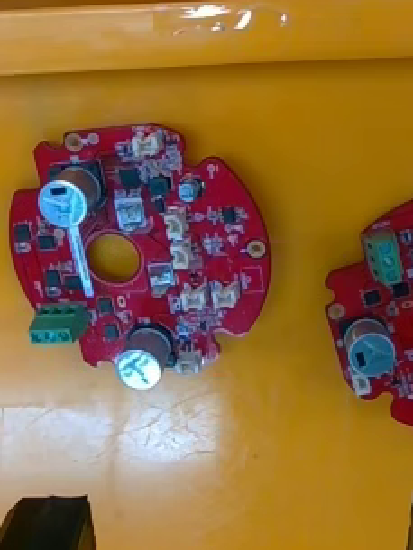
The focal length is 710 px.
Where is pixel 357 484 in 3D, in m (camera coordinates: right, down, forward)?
(0.063, 0.086, 0.303)

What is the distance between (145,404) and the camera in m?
0.288

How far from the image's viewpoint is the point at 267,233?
0.254 meters

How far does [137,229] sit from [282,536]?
0.156 meters

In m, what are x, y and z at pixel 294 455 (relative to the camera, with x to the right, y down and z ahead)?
(0.036, 0.072, 0.297)

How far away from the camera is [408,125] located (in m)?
0.234

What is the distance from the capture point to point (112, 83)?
9.10 inches

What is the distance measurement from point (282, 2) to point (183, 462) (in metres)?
0.201

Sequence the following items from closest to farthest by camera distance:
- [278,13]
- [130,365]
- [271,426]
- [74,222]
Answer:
[278,13], [74,222], [130,365], [271,426]

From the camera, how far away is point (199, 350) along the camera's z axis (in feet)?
0.854

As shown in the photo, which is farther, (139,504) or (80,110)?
(139,504)

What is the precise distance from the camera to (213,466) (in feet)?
0.987

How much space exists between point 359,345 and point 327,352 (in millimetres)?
32

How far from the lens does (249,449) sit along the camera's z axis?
29.6 cm

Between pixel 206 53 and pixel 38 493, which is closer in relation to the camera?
pixel 206 53

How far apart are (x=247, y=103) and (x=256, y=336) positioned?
9.0 cm

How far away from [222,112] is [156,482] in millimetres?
158

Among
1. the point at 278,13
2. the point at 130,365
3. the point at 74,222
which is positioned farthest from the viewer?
the point at 130,365

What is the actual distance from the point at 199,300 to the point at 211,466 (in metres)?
0.085

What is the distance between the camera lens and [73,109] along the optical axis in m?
0.236

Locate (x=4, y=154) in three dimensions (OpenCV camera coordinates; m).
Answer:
(-0.069, -0.042, 0.244)

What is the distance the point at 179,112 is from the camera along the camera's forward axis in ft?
0.771

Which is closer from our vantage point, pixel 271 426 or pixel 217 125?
pixel 217 125
